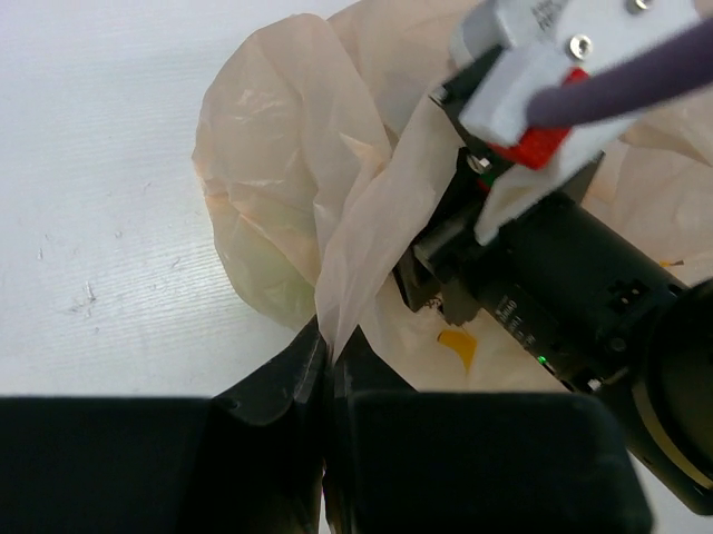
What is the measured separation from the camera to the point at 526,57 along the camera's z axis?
9.8 centimetres

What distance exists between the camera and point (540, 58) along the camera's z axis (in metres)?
0.10

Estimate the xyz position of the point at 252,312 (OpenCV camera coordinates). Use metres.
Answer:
(-0.072, 0.028, 0.317)

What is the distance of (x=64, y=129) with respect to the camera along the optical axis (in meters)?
0.30

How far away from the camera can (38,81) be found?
29.9 cm

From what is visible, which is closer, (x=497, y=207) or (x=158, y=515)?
(x=158, y=515)

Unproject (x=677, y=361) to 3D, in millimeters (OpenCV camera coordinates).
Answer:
(87, 23, 115)

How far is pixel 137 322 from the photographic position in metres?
0.30

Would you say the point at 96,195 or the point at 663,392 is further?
the point at 96,195

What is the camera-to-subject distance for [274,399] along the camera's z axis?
0.253 feet

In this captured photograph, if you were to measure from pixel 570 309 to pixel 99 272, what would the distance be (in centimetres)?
29.4

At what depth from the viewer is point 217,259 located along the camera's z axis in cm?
31.6

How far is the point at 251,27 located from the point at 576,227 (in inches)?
11.37

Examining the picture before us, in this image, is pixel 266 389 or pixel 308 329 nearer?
pixel 266 389

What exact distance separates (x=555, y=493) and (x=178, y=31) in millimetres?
376

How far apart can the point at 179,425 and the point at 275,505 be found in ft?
0.11

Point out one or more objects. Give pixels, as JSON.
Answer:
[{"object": "plastic bag", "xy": [280, 167]}]

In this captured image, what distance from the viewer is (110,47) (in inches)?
12.17
